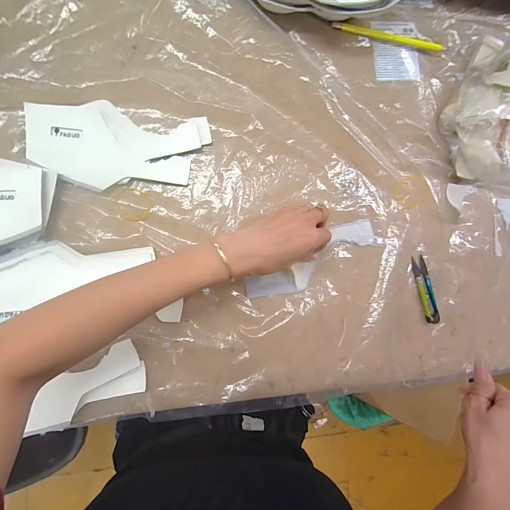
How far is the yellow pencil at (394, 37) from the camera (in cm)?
39.2
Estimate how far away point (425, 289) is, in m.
0.393
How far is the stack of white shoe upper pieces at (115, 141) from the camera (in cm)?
33.5
